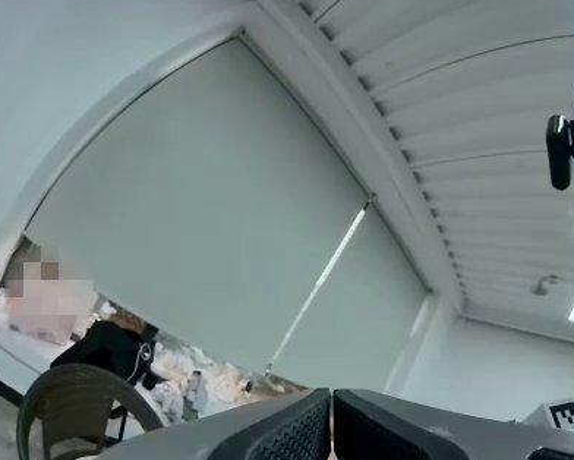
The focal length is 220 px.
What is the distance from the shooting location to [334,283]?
1.745 meters

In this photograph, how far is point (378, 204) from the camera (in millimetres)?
2044

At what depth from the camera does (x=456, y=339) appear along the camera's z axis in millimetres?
2359

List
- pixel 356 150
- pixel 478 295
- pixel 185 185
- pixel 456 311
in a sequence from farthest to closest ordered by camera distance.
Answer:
1. pixel 456 311
2. pixel 478 295
3. pixel 356 150
4. pixel 185 185

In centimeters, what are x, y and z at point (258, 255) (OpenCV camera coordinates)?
(-18.8, 16.4, 145.2)

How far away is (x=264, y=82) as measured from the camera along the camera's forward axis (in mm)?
1538

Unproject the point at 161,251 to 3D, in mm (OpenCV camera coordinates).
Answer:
(-691, 93, 1175)

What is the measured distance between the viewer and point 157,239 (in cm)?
117.0

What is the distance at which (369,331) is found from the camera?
1920 mm

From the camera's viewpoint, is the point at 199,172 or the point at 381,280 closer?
the point at 199,172

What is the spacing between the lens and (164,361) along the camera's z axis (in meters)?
1.362

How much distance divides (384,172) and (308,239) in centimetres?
88.8

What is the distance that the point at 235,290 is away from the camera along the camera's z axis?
135.6 centimetres

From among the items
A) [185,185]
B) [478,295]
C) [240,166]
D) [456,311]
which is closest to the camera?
[185,185]

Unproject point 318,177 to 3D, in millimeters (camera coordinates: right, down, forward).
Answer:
(235, -406, 1726)

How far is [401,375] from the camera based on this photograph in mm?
2019

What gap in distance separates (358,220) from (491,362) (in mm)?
2705

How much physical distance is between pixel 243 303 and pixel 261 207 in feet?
2.090

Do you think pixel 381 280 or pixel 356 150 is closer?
pixel 356 150

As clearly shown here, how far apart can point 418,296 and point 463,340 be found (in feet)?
3.647

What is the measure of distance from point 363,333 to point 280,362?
3.017ft

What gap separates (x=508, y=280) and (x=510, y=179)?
144.3 centimetres
